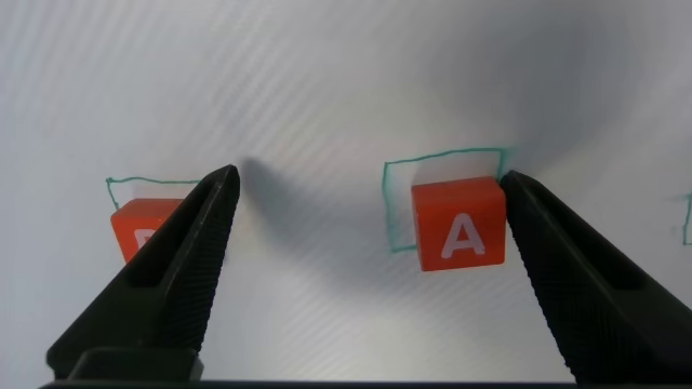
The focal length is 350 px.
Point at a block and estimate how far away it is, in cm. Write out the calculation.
Pixel: (460, 211)
Endpoints: (416, 228), (505, 219)
Span in the image = sqrt((505 - 416)^2 + (228 - 219)^2) = 89 px
Real span ≈ 3.0 cm
Distance = focal length * real span / span in the image = 350 * 3.0 / 89 = 11.8 cm
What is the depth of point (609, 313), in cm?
7.1
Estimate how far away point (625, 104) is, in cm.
11.3
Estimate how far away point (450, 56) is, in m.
0.111
